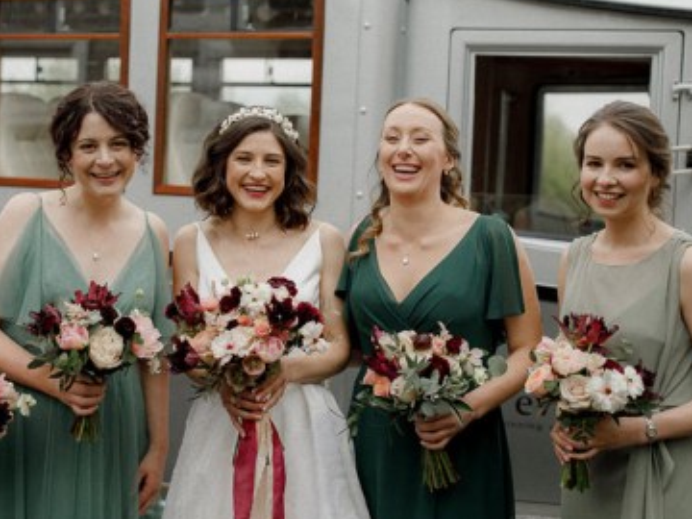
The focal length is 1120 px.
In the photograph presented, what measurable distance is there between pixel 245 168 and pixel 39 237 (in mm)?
655

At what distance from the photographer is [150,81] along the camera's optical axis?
500cm

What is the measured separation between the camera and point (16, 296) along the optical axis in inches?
128

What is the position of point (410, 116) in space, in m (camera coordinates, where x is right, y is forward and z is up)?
(0.19, 3.37, 0.43)

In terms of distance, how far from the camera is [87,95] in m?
3.24

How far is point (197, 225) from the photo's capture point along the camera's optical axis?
3.58 m

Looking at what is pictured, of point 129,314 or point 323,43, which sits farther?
point 323,43

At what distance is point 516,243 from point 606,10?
1.58 metres

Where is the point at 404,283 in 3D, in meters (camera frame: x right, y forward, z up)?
(0.17, 3.37, -0.07)

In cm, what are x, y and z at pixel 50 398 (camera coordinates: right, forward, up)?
(-88, 328, -41)

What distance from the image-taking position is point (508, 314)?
3325mm

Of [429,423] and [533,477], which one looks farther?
[533,477]

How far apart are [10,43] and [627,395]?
11.9ft

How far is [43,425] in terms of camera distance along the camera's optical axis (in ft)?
10.8

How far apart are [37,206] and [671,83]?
8.34ft

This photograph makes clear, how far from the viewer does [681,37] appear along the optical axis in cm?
448

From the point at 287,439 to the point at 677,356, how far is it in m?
1.14

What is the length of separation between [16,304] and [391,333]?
111 cm

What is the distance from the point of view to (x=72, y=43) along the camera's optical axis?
17.0 feet

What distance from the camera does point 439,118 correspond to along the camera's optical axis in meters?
3.40

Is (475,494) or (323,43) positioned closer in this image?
(475,494)
